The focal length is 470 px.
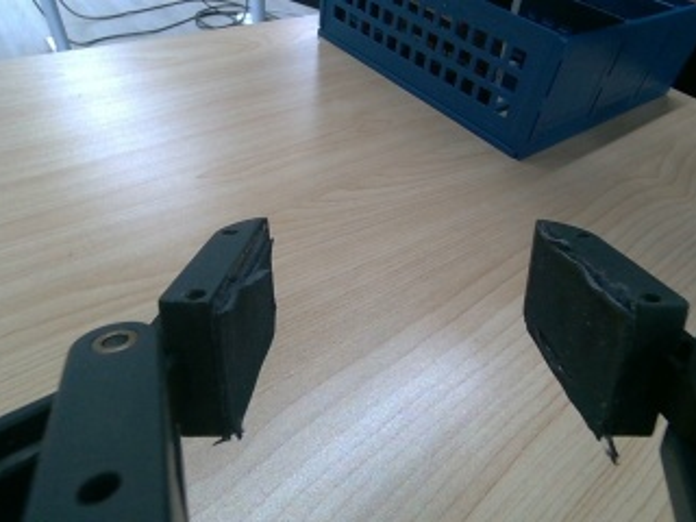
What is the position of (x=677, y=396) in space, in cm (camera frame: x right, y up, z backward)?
(5.1, -2.1, -7.0)

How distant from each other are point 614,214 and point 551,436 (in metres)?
0.182

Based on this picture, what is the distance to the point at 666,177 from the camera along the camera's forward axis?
0.348 m

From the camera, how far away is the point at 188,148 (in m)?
0.316

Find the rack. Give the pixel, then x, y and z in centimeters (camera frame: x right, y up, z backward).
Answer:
[520,66], at (12.0, 13.5, -32.0)

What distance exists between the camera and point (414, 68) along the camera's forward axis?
0.391m

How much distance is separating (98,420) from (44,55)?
430mm

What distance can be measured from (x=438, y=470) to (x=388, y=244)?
12.7 cm

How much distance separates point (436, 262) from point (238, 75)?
0.248 metres

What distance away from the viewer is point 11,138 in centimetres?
30.7

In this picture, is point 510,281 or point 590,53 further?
point 590,53

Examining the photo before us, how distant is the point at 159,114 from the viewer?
342mm

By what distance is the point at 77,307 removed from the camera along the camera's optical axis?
221 millimetres

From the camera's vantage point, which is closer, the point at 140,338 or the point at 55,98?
the point at 140,338

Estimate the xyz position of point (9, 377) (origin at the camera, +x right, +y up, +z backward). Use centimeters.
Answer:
(-13.6, -4.7, -19.6)

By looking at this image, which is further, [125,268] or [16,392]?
[125,268]

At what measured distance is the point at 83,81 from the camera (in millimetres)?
364

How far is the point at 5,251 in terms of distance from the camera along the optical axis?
242mm
